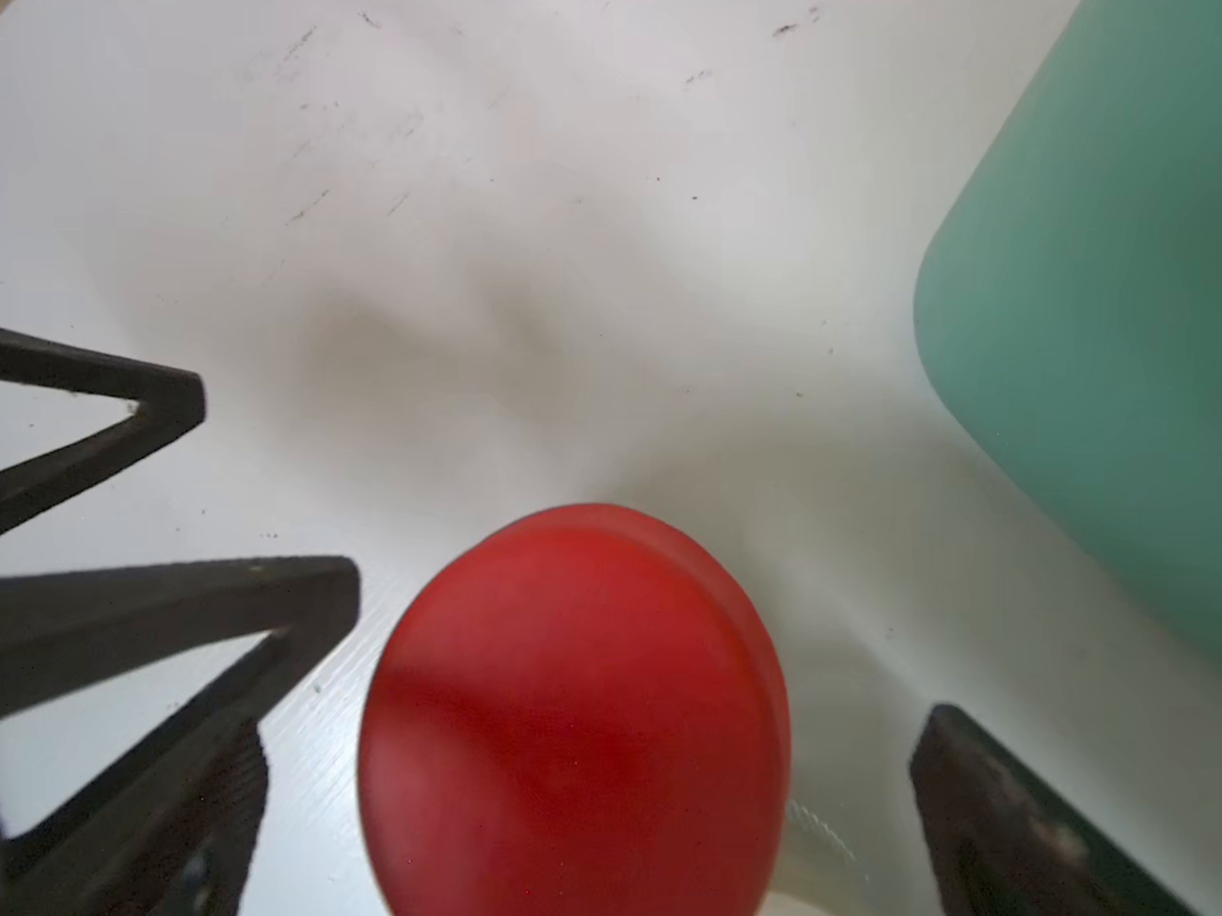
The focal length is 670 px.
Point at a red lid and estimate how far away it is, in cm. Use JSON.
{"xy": [573, 750], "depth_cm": 9.8}
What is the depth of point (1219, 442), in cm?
12.5
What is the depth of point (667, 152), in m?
0.264
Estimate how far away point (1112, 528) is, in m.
0.184
